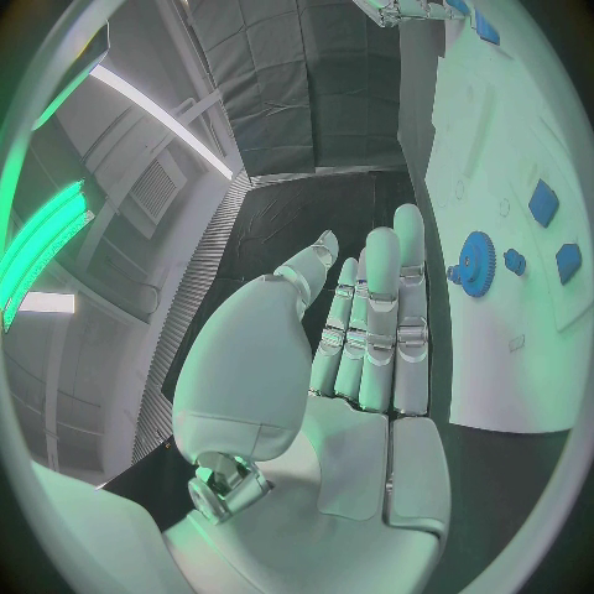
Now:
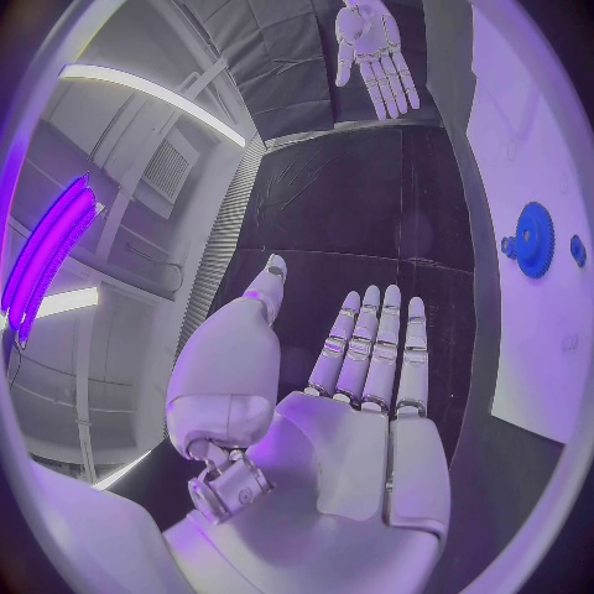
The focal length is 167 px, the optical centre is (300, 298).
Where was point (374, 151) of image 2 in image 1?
[349, 195]
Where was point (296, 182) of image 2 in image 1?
[276, 219]
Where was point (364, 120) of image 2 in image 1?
[342, 166]
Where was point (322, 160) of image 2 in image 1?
[301, 200]
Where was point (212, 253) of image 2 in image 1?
[191, 279]
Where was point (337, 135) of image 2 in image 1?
[317, 178]
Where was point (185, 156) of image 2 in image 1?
[173, 179]
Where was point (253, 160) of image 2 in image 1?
[238, 193]
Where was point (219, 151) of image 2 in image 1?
[206, 180]
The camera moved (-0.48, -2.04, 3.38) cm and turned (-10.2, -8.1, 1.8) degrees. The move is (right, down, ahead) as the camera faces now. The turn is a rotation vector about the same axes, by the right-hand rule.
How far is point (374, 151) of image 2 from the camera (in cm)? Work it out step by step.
Match in image 1: (349, 195)
Lens distortion: too large to triangulate
Estimated depth: about 78.2 cm
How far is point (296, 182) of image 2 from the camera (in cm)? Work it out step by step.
Match in image 1: (276, 219)
Lens distortion: too large to triangulate
Estimated depth: about 98.0 cm
